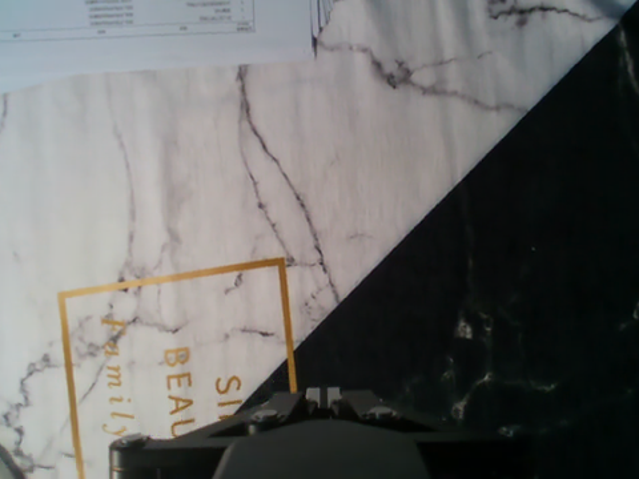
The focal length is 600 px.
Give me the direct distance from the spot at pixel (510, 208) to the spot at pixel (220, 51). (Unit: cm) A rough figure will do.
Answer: 23 cm.
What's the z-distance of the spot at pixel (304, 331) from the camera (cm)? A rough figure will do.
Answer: 44 cm.
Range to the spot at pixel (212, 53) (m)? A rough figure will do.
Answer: 0.43 m.
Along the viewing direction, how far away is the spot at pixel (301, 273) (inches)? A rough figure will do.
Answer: 17 in.
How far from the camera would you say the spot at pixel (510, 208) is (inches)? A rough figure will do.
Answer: 16 in.
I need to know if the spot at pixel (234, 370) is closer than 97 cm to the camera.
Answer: Yes.
